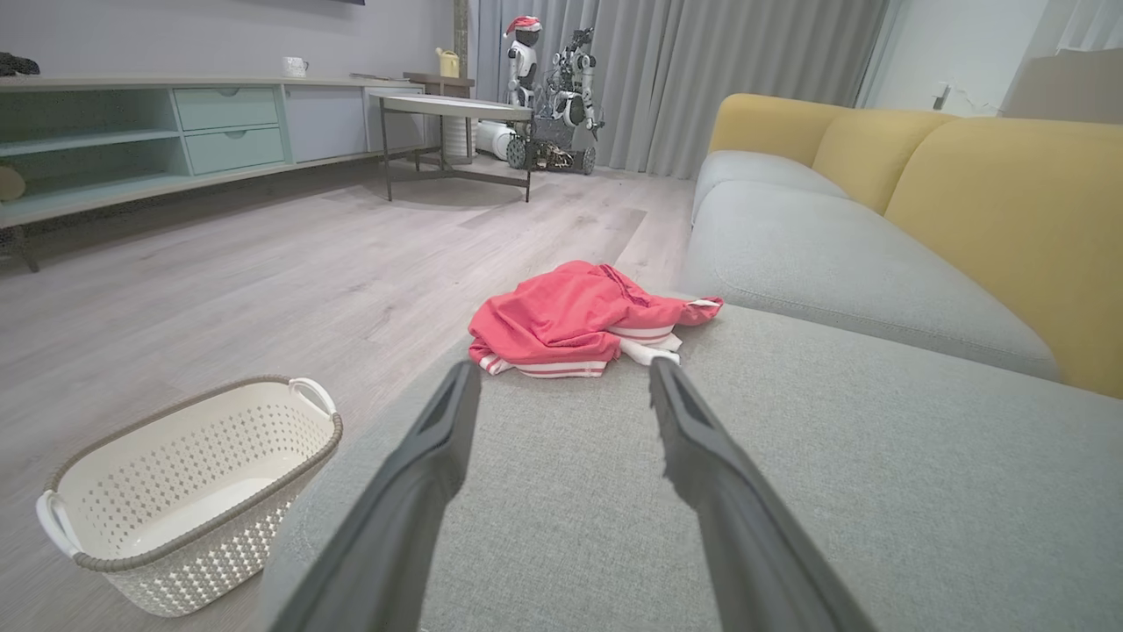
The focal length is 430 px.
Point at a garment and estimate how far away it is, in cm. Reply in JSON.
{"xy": [579, 314], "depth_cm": 38.0}
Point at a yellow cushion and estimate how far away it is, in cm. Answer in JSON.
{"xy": [1007, 198], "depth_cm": 87.6}
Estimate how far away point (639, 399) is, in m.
0.350
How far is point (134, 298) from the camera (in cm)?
111.2
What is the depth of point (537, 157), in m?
3.268
